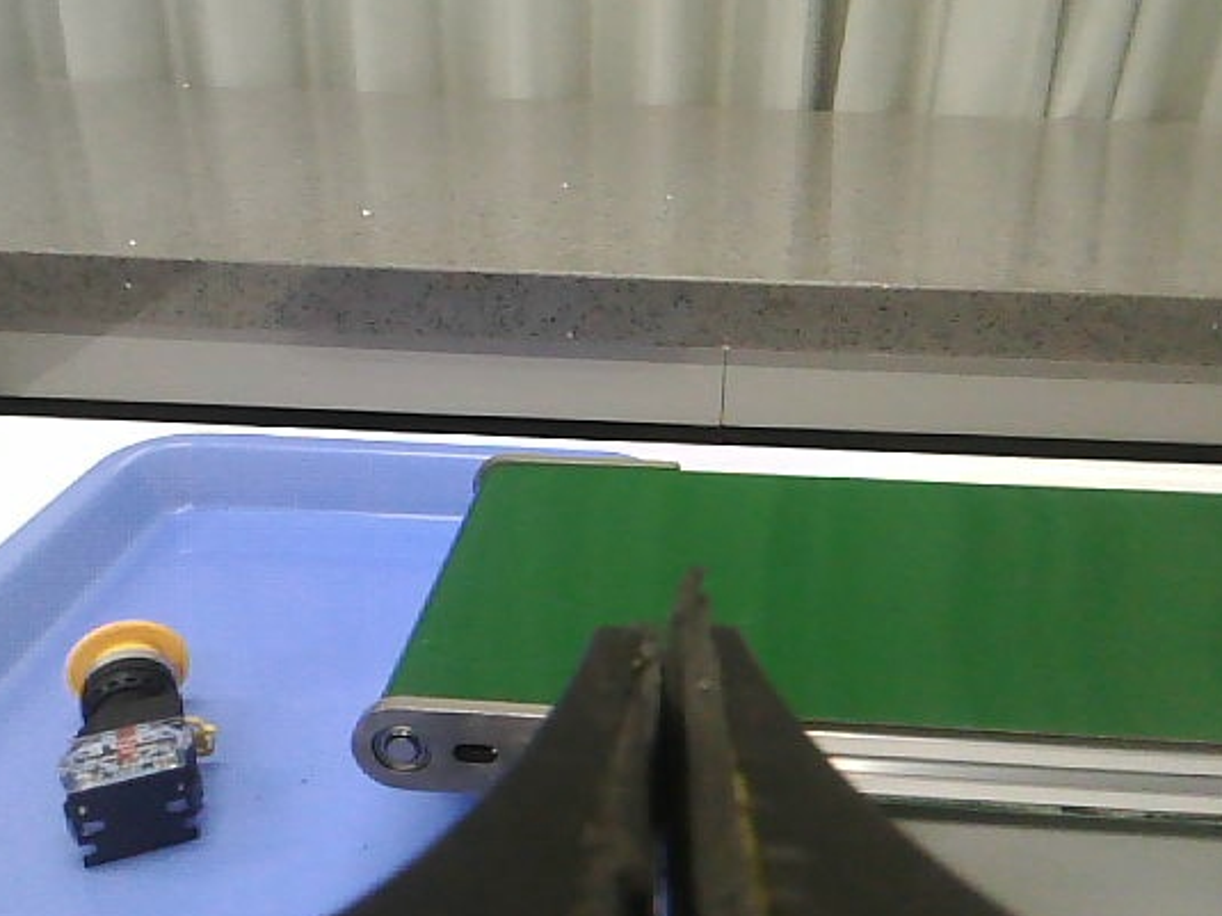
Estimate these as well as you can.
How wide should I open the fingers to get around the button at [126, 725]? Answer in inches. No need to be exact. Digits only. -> 2
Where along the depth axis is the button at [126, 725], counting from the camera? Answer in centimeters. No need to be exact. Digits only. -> 35
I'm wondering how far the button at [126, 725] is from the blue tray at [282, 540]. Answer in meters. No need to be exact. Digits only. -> 0.17
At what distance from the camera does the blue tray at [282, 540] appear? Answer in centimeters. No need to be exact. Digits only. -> 51
